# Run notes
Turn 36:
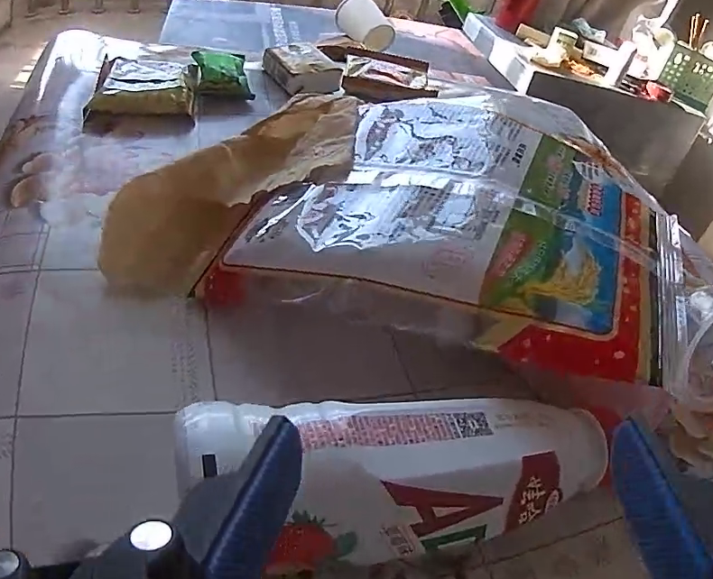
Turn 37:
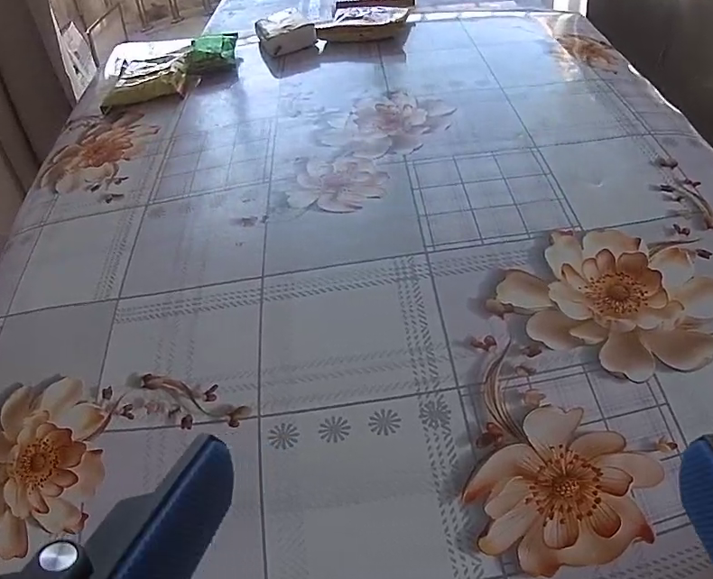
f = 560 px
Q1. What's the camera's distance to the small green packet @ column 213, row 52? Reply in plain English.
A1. 21.1 inches, roughly.

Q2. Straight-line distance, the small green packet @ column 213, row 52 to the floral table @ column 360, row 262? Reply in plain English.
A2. Around 13.8 inches, point to point.

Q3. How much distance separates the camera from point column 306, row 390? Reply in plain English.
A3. Estimated at 10.8 inches.

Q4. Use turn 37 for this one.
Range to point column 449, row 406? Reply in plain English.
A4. That's 10.1 inches.

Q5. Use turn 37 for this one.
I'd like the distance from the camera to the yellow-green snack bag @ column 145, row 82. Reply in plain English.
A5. It's 20.3 inches away.

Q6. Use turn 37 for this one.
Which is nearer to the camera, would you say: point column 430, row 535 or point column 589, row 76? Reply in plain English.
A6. Point column 430, row 535 is closest.

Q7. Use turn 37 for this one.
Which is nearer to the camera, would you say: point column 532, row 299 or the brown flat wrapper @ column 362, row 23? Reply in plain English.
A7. point column 532, row 299

